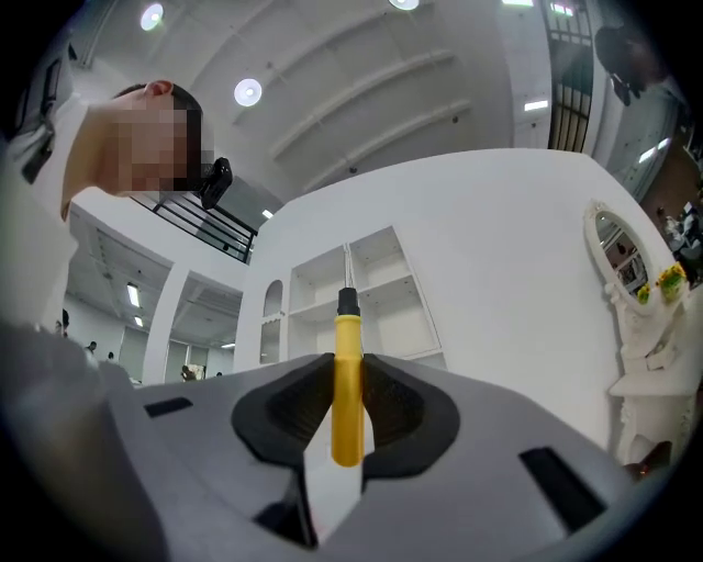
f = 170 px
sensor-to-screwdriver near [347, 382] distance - 0.10 meters
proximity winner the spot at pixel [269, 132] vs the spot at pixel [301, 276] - the spot at pixel [301, 276]
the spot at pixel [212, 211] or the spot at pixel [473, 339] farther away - the spot at pixel [212, 211]
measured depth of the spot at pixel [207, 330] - 3.89 meters
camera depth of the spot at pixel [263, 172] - 3.68 meters
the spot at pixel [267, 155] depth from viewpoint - 3.79 meters
